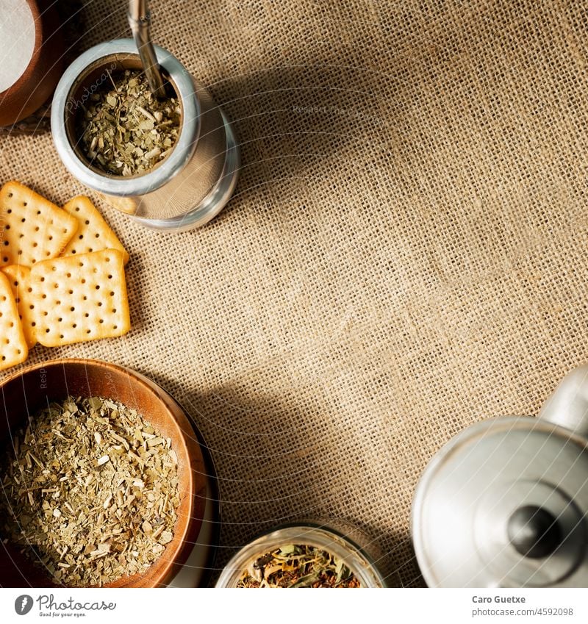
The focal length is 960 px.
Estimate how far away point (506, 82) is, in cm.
55.3
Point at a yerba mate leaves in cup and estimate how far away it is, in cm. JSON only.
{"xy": [127, 126], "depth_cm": 51.9}
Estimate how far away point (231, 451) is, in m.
0.556
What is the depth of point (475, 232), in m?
0.552
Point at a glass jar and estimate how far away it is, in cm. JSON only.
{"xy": [306, 539], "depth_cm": 50.0}
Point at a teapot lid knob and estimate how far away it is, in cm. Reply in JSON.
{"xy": [533, 531], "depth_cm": 42.1}
